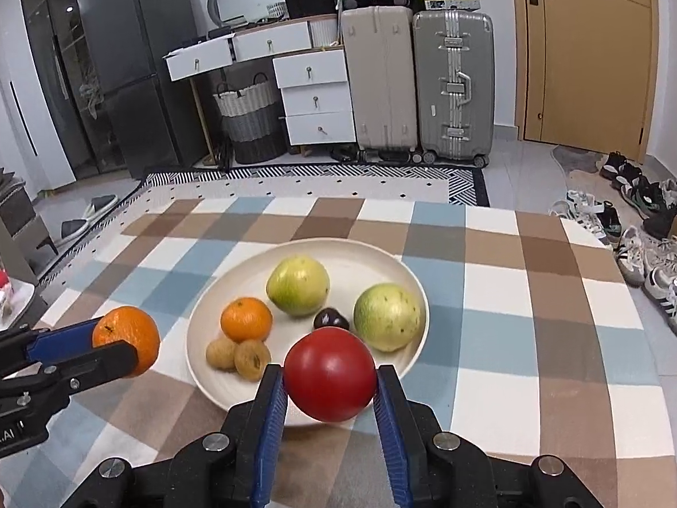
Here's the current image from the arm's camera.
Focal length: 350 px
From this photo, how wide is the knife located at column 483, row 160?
I can't tell, because I don't see any knife.
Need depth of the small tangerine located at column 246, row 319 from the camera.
~29.3 cm
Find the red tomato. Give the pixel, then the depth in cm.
column 329, row 374, 11.4 cm
